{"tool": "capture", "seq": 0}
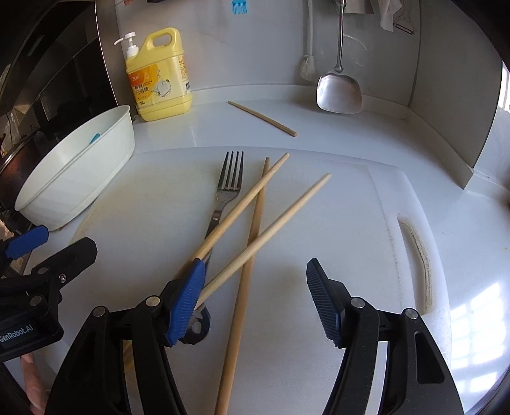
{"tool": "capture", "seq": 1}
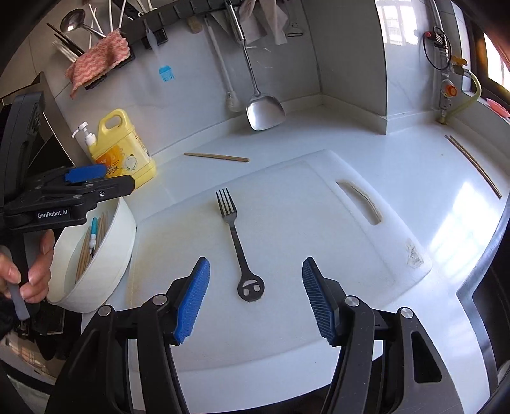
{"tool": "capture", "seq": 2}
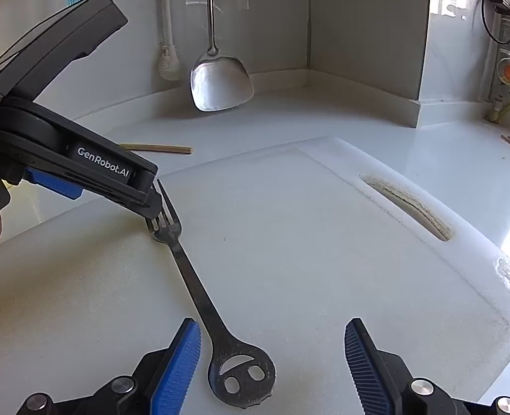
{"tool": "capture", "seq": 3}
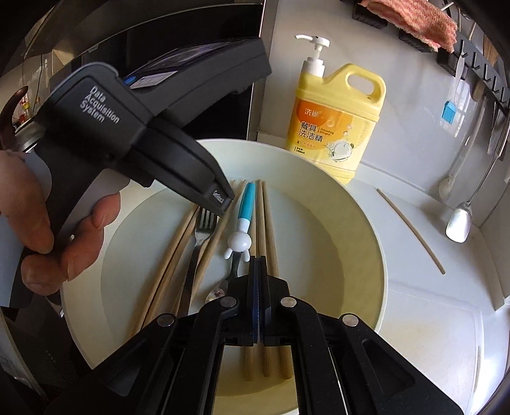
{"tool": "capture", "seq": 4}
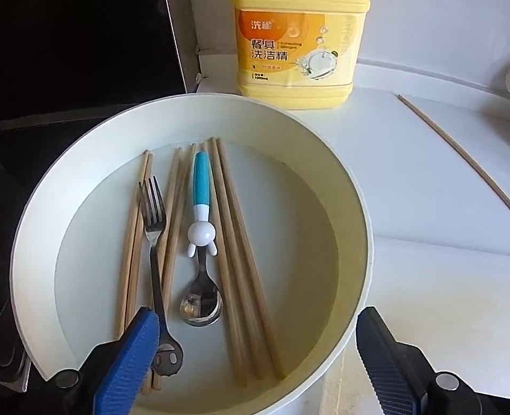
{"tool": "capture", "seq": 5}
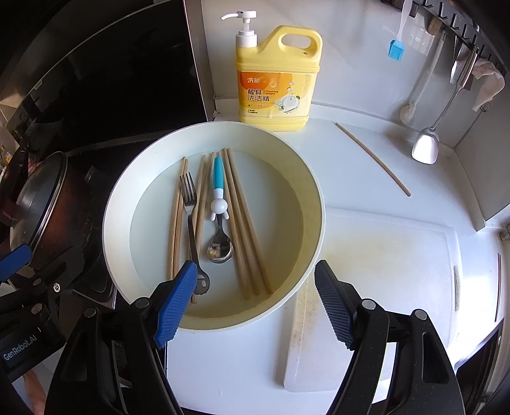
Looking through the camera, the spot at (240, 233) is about 261 millimeters away.
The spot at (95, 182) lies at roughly 277 millimeters from the camera.
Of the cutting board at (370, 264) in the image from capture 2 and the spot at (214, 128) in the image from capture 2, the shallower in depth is the cutting board at (370, 264) in the image from capture 2.
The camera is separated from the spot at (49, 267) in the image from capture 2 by 184 millimeters.
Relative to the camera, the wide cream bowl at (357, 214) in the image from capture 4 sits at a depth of 240 millimeters.
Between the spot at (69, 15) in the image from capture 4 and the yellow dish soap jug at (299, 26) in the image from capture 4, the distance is 258 millimeters.
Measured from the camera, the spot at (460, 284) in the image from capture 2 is 153 millimeters away.
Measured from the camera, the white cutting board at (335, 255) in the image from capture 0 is 133 millimeters away.
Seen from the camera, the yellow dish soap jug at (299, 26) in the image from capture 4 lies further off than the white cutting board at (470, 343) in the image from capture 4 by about 58 millimeters.
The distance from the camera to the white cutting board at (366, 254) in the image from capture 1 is 188 millimeters.
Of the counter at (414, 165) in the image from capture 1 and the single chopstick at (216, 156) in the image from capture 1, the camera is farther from the single chopstick.
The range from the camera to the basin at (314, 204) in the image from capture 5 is 238 millimeters.
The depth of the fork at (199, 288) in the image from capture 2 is 161 millimeters.
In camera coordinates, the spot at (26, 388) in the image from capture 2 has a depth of 109 millimeters.
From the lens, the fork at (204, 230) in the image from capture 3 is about 209 millimeters away.
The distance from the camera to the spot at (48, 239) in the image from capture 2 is 211 millimeters.
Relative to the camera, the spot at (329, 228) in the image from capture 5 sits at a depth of 279 millimeters.
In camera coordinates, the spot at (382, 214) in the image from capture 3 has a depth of 310 millimeters.
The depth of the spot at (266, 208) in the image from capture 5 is 279 millimeters.
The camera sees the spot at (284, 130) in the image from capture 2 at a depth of 380 millimeters.
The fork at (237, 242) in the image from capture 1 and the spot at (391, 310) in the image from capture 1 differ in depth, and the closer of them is the spot at (391, 310) in the image from capture 1.
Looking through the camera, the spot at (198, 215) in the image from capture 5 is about 270 millimeters away.
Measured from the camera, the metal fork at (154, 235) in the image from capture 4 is 285 millimeters away.
